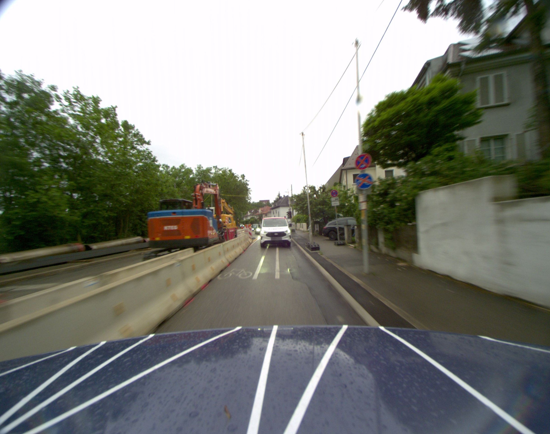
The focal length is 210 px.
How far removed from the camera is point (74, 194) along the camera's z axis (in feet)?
49.2

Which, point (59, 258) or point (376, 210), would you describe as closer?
point (376, 210)

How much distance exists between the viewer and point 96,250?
11332mm

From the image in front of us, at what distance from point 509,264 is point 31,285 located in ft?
39.8

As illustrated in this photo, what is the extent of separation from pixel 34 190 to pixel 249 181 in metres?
39.8

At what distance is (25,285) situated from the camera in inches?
262

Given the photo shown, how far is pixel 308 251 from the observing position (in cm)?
1034

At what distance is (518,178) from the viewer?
593 centimetres

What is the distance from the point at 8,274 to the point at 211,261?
7.68m

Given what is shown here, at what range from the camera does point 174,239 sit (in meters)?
7.18

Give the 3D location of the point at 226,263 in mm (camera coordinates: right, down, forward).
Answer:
(-1818, 1761, 7788)

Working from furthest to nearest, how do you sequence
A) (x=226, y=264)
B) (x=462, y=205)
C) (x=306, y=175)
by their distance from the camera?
(x=306, y=175)
(x=226, y=264)
(x=462, y=205)

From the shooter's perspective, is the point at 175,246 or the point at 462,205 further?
the point at 175,246

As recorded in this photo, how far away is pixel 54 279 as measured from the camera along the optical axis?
738 centimetres

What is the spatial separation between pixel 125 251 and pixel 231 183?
4320 centimetres

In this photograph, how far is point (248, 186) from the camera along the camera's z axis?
50.9 metres

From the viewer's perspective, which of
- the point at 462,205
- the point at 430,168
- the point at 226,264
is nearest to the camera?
the point at 462,205

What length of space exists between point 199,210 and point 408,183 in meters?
7.89

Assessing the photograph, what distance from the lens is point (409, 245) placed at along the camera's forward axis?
18.9 feet

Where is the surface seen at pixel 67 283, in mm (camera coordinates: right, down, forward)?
(-6684, 2135, 6637)

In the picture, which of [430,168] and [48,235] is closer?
[430,168]

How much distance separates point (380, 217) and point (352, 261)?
1.77 meters

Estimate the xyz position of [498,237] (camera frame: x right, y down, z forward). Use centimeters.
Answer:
(366, 34, 335)
